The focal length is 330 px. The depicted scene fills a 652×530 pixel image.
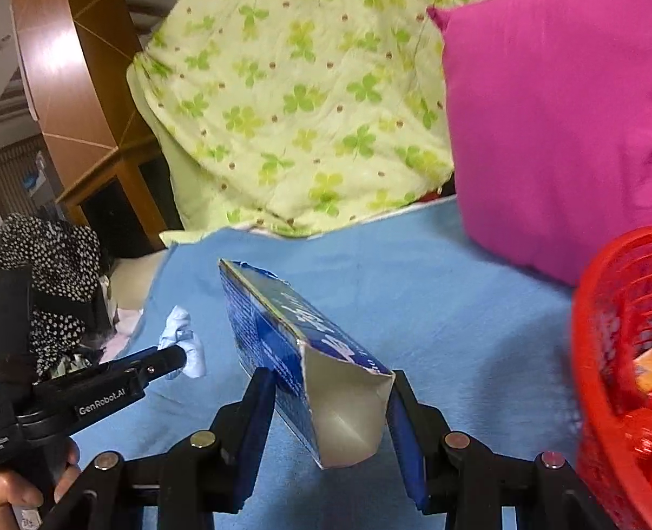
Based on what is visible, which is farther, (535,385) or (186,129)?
(186,129)

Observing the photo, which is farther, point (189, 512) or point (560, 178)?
point (560, 178)

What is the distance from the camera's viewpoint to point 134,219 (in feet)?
3.32

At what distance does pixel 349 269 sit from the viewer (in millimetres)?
552

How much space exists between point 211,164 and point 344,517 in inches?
37.05

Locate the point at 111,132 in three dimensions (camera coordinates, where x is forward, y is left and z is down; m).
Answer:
(0.874, 0.704, -0.451)

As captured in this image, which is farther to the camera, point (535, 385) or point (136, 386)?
point (535, 385)

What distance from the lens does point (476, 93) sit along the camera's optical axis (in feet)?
1.07

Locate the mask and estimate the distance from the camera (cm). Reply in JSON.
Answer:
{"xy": [195, 358], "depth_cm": 25.4}

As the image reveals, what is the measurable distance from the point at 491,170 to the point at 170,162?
1.06m

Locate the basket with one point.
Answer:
[645, 340]

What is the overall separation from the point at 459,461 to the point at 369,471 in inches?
8.20

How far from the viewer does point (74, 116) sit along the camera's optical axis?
84.8cm

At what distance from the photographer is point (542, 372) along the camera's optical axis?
0.25m

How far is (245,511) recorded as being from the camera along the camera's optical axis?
0.741 feet

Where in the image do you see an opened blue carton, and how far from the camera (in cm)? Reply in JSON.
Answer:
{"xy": [298, 340], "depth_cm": 9.7}

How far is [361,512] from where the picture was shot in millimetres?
200

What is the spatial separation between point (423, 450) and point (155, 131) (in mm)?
1254

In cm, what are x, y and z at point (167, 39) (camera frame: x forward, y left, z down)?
(89.8, 56.5, -82.8)

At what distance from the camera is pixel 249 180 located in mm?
902
